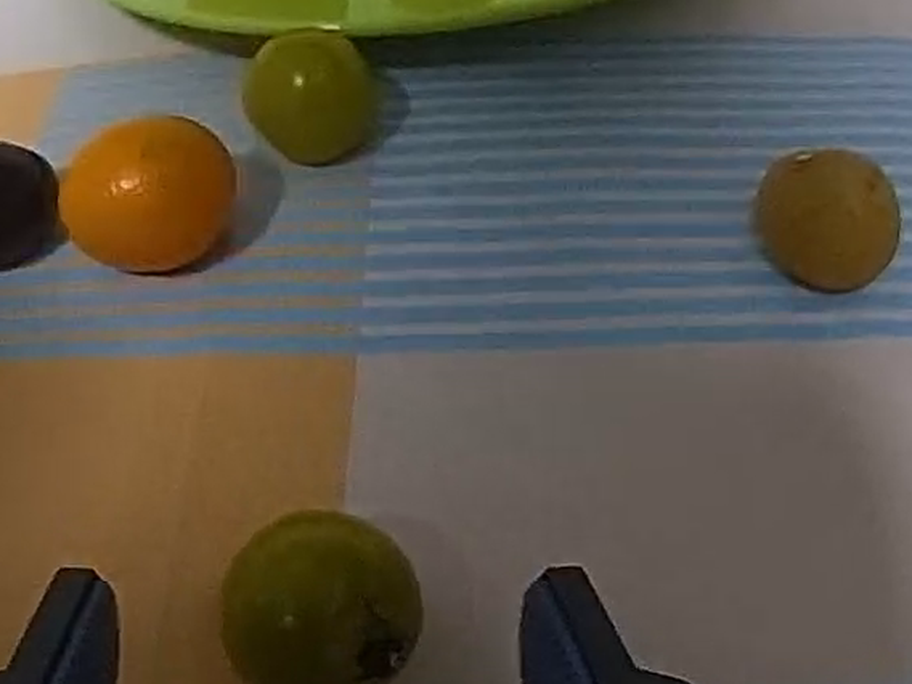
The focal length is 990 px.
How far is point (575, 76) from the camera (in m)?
0.220
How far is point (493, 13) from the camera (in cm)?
20.7
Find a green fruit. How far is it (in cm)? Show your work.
Location: (321, 610)
Edge pixels: (248, 541), (389, 681)
Size in pixels = sqrt((389 - 248)^2 + (681 - 541)^2) = 199 px
True size ≈ 2.6 cm
Depth = focal length * true size / size in pixels = 990 * 2.6 / 199 = 12.9 cm
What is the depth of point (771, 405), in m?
0.156
